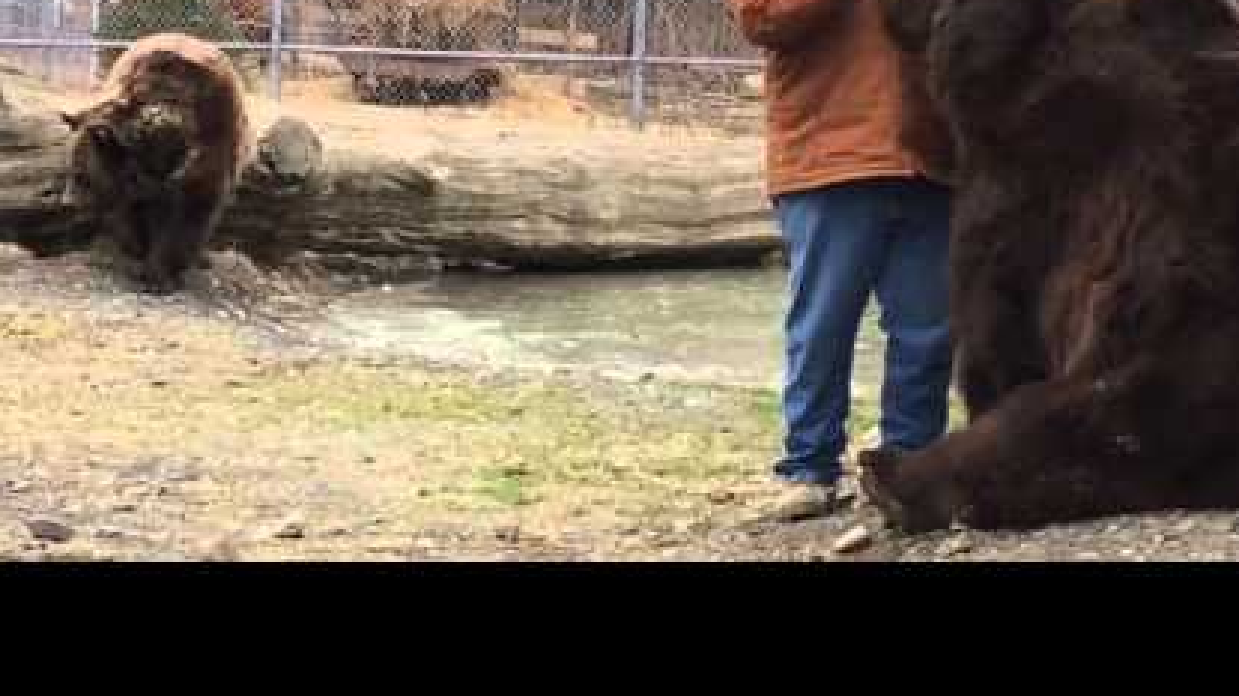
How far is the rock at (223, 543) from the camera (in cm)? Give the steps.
Opposite edges: (200, 546), (243, 546)
Real size ≈ 12.1 cm
Apparent size = 243 - 200 = 43 px
Focal length ≈ 4180 px
Depth = focal length · real size / apparent size = 4180 · 12.1 / 43 = 1176.2 cm
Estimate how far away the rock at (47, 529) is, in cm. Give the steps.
Opposite edges: (26, 528), (75, 532)
Real size ≈ 14.4 cm
Apparent size = √((75 - 26)² + (532 - 528)²) = 49 px
Depth = focal length · real size / apparent size = 4180 · 14.4 / 49 = 1228.4 cm
